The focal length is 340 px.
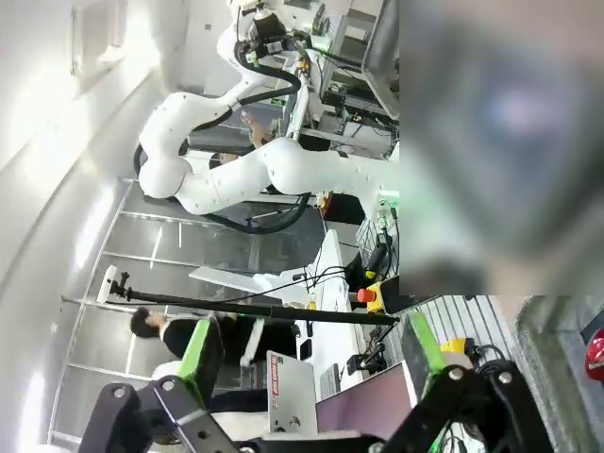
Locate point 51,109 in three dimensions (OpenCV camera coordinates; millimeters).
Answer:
(-1728, -857, 1789)

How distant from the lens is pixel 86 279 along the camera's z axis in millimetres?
2651

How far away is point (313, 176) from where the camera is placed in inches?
32.81

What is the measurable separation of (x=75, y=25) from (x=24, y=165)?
1066 millimetres

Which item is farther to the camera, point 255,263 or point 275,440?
point 255,263

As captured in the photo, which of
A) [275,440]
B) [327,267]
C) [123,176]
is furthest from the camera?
[123,176]

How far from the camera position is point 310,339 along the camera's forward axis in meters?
1.303

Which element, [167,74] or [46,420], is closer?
[46,420]

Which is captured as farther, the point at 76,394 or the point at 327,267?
the point at 76,394

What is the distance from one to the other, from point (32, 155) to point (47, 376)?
1658 millimetres

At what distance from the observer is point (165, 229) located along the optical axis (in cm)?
329.5

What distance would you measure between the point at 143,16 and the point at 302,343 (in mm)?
3533

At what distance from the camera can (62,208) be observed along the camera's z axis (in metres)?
2.192

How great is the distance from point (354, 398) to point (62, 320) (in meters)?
2.565

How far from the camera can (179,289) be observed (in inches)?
119.61

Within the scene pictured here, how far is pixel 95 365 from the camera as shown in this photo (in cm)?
234.5

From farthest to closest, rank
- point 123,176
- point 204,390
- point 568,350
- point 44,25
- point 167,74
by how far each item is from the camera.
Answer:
point 167,74, point 123,176, point 44,25, point 568,350, point 204,390

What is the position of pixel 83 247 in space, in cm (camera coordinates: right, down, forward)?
(-191.7, 12.4, 256.9)

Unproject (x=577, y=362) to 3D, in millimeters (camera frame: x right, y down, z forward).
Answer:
(272, 128, 242)

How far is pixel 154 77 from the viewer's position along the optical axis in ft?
11.708

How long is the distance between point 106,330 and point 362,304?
2518 millimetres

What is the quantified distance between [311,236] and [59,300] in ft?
8.539

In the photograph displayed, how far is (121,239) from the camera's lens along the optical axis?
10.001ft
